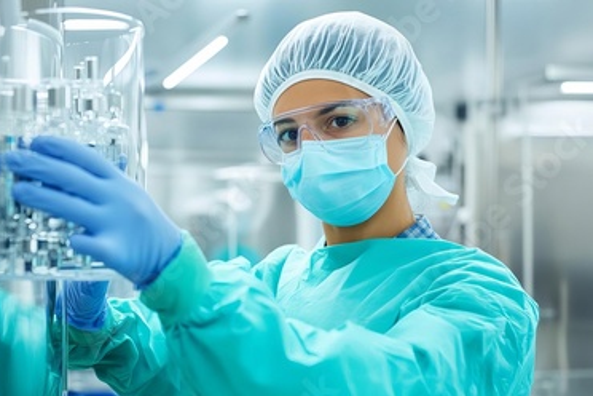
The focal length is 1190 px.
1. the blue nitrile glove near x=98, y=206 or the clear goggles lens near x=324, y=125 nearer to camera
The blue nitrile glove.
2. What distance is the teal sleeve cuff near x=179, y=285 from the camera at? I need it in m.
Approx. 1.07 meters.
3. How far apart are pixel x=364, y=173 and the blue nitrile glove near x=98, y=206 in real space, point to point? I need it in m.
Approx. 0.49 meters.
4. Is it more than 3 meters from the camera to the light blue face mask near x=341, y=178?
No.
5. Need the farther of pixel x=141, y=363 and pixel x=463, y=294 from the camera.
Pixel x=141, y=363.
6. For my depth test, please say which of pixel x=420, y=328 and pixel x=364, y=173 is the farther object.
Pixel x=364, y=173.
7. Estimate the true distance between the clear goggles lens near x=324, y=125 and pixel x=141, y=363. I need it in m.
Approx. 0.37 meters.
